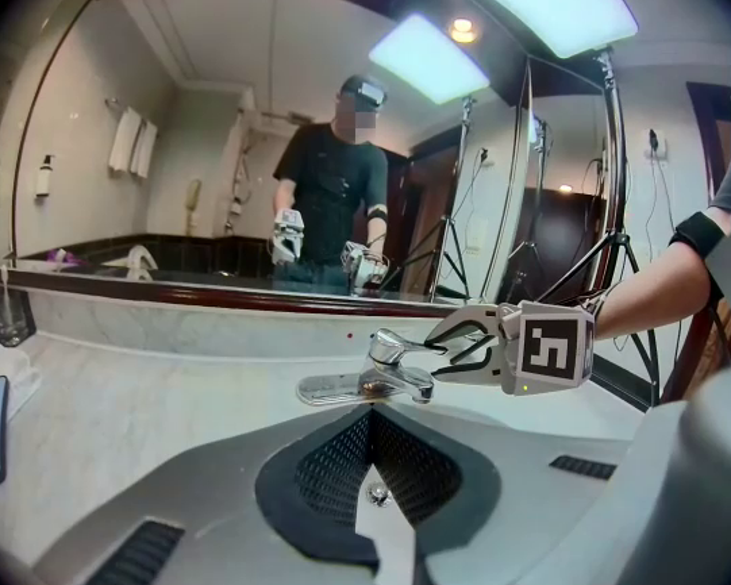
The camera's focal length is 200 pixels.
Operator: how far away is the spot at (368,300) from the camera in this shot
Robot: Its depth is about 41 centimetres.
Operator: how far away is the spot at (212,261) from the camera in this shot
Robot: Its depth is about 147 centimetres.
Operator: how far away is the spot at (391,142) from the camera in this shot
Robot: Its depth is about 168 centimetres.
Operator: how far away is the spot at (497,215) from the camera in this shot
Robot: Its depth is about 84 centimetres.
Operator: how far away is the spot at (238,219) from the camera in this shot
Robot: Its depth is about 176 centimetres.
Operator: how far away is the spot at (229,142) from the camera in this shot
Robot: Its depth is about 118 centimetres.
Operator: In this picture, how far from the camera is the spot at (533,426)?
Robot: 27 centimetres.
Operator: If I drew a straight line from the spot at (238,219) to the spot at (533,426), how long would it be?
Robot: My estimate is 236 centimetres.
